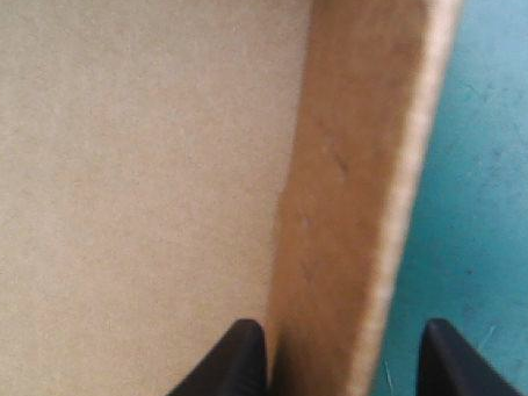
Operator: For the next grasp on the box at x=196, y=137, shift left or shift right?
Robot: The answer is left.
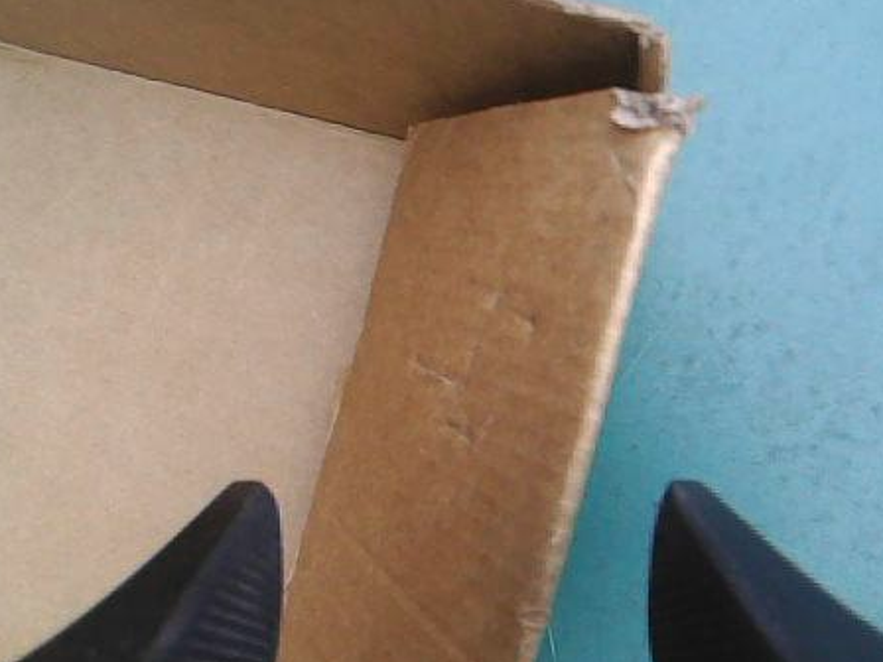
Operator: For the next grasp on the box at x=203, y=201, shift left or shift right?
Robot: The answer is left.
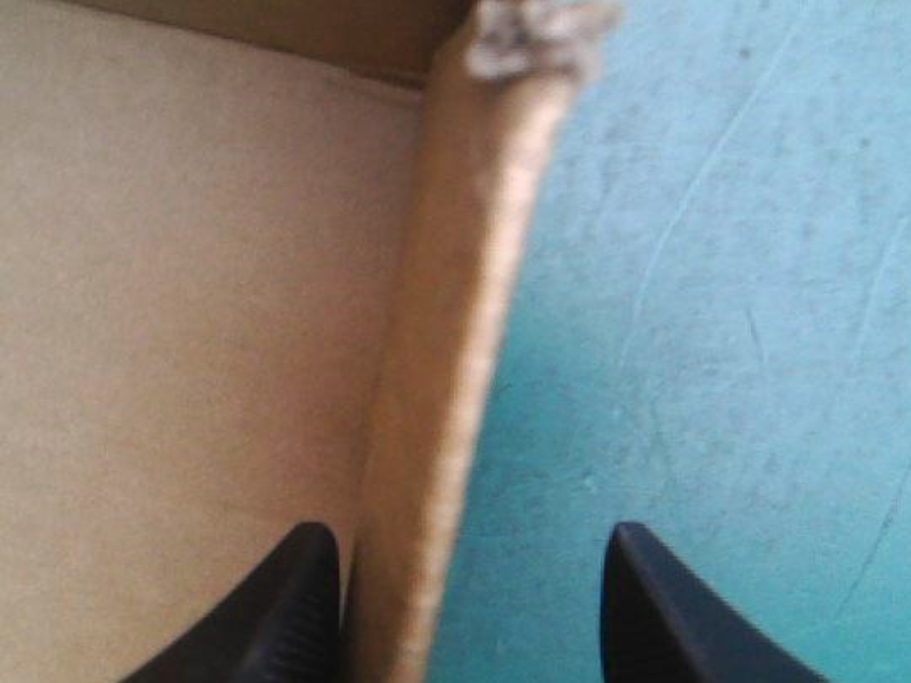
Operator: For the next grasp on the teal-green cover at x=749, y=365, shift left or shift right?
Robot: The answer is right.
